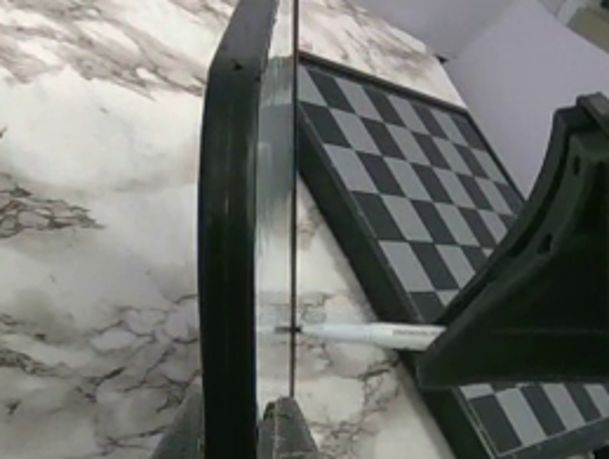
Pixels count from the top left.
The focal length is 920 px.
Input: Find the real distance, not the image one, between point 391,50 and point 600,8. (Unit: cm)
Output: It's about 55.6 centimetres.
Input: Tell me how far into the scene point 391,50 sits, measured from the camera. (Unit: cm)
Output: About 86.9 centimetres.
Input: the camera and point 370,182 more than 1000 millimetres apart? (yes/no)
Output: no
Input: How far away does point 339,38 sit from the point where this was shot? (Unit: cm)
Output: I'd say 78.8 centimetres.
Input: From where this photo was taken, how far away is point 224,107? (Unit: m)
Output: The camera is 0.096 metres from point 224,107.
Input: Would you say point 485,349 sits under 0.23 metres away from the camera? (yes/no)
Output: no
